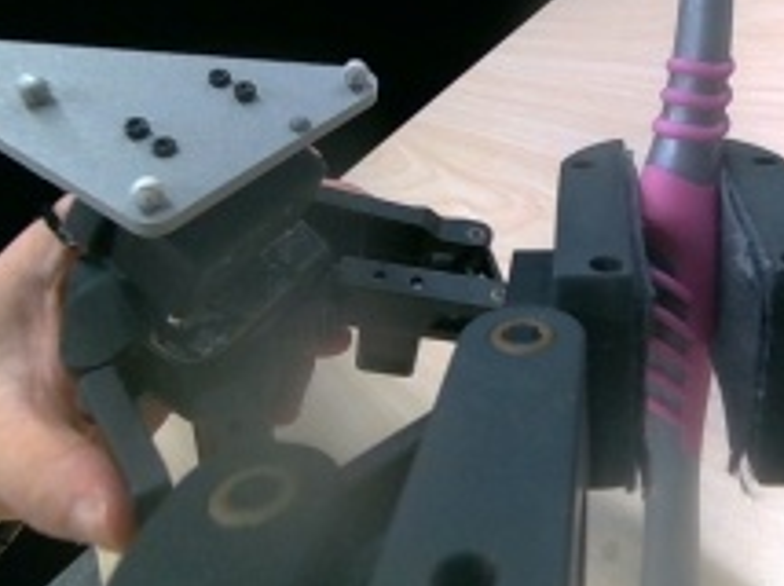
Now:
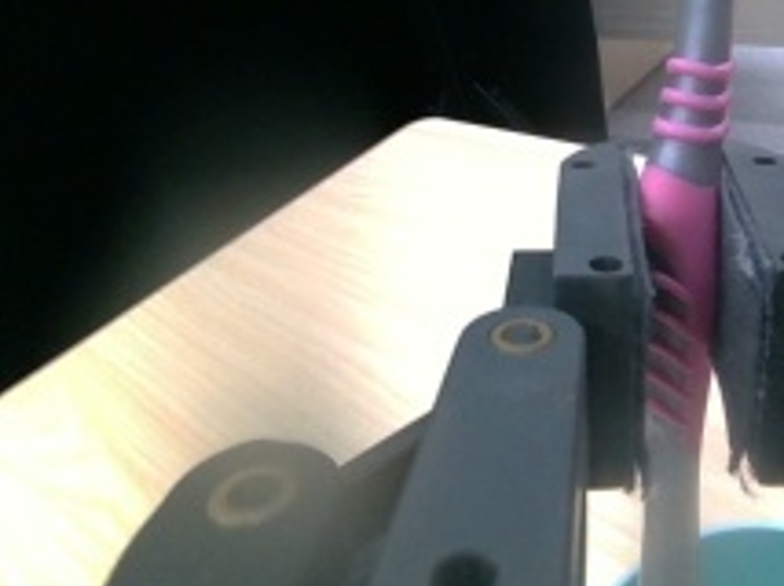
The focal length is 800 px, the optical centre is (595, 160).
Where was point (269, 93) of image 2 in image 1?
out of view
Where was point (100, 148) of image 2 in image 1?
[379, 38]
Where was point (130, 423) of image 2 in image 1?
[462, 153]
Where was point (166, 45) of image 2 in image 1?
out of view
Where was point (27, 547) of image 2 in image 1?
hidden
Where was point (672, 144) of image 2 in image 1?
moved
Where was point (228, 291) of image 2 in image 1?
[518, 62]
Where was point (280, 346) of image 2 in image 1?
[571, 84]
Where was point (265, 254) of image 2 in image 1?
[542, 34]
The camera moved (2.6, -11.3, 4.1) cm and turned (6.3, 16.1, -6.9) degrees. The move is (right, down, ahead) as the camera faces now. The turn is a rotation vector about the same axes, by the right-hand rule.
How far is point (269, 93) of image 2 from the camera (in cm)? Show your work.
Match in image 1: out of view, so can't triangulate
Estimated depth ≈ 140.3 cm
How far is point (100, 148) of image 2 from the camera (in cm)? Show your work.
Match in image 1: (379, 38)
Lens distortion: small
Corrected for the turn = (379, 38) rotated by (-6.3, -16.1, 6.9) degrees = (129, 75)
Parallax in y = 75 - 148 = -73 px
Pixels from centre = 75 - 160 = -85 px
Depth = (focal length * move down - pixels from centre * move ahead) / parallax = (800 * (-11.3) - (-85) * 4.1) / (-73) = (-9040 - (-348.5)) / (-73) = -8691.5 / (-73) = 119.1 cm
